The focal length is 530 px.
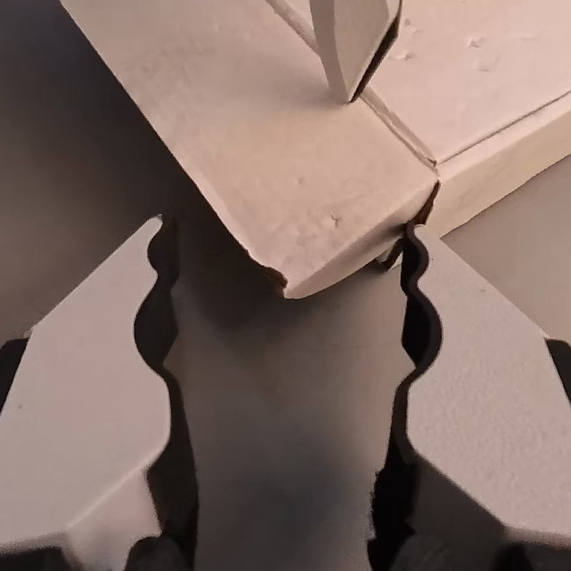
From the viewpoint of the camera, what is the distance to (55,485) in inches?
2.74

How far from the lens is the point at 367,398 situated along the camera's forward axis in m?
0.164

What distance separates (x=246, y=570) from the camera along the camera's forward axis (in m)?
0.143

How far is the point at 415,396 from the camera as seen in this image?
0.080 meters

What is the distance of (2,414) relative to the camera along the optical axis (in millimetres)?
79

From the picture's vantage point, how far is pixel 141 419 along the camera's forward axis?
0.078 metres

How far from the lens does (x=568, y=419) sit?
76 millimetres

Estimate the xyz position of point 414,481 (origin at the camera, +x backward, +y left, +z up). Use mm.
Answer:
(-72, -17, -26)

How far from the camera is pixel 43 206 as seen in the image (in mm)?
182

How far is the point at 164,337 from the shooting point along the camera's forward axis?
0.106 m

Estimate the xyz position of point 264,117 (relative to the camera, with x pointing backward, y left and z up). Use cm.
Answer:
(-14.2, 0.6, 4.6)

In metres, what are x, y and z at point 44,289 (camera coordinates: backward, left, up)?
(-0.169, 0.076, -0.001)
